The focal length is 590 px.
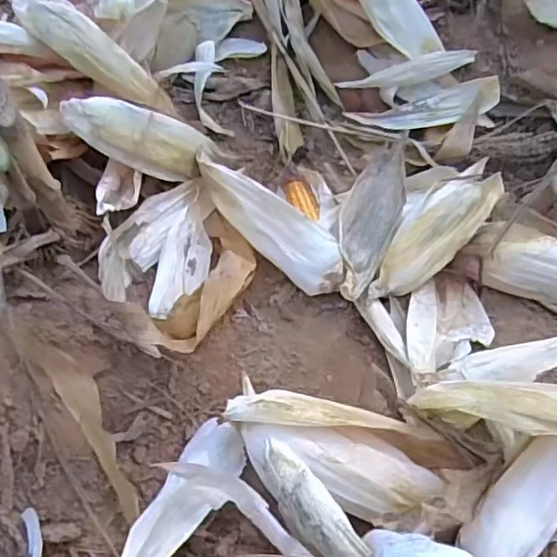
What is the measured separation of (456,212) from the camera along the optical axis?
2.261ft

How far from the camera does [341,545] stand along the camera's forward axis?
388mm

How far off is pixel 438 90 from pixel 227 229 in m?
0.41

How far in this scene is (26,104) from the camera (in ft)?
2.21

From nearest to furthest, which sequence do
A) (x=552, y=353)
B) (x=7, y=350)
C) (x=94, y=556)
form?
(x=94, y=556)
(x=7, y=350)
(x=552, y=353)

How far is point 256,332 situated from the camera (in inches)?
26.53

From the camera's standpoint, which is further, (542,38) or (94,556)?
(542,38)

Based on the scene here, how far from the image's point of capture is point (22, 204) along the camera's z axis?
0.58 m

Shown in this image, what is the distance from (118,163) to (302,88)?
33.8 cm

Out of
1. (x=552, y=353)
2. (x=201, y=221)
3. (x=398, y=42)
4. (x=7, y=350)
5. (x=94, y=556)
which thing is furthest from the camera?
(x=398, y=42)

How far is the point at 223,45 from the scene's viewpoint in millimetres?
957

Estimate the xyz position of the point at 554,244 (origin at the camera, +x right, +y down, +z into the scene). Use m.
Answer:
(0.329, -0.040, 0.703)

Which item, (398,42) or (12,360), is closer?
(12,360)

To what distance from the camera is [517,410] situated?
0.49 m

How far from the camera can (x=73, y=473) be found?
550 mm

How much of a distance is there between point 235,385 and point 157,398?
8.5 centimetres

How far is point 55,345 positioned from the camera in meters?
0.59

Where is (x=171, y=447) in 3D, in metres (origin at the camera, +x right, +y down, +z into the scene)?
(-0.109, 0.172, 0.603)

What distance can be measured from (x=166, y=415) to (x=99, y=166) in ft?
1.08

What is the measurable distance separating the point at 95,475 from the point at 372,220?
42.7 cm

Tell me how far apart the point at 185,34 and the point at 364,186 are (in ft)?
1.30

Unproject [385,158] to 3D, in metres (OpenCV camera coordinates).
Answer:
(0.134, -0.151, 0.742)

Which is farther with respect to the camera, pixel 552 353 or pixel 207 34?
pixel 207 34
